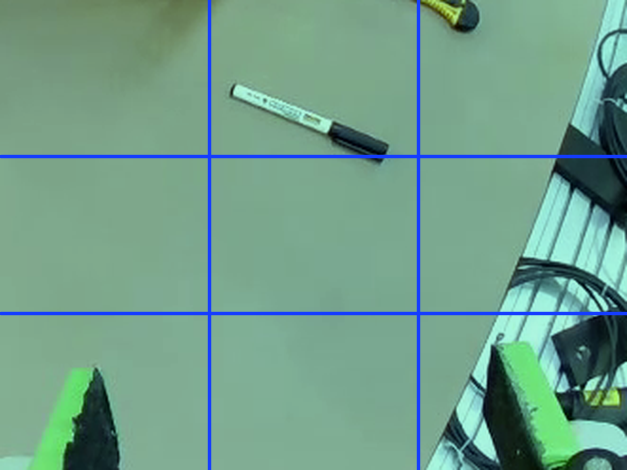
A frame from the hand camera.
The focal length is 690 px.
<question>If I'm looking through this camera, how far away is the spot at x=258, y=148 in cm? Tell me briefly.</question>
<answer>Somewhere near 53.9 cm.</answer>
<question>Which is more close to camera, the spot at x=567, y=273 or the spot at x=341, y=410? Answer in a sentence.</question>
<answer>It's the spot at x=341, y=410.</answer>
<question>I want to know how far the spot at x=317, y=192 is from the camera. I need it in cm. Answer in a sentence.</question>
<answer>The depth is 53.4 cm.</answer>
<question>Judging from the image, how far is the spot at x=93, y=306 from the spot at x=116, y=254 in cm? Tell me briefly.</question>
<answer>Roughly 4.2 cm in a straight line.</answer>
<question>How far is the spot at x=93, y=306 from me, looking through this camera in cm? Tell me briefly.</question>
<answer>About 47.4 cm.</answer>
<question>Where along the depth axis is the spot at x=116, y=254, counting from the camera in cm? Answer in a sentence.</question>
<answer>Its depth is about 49.0 cm.</answer>
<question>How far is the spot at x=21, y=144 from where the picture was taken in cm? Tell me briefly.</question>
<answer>Maybe 50.9 cm.</answer>
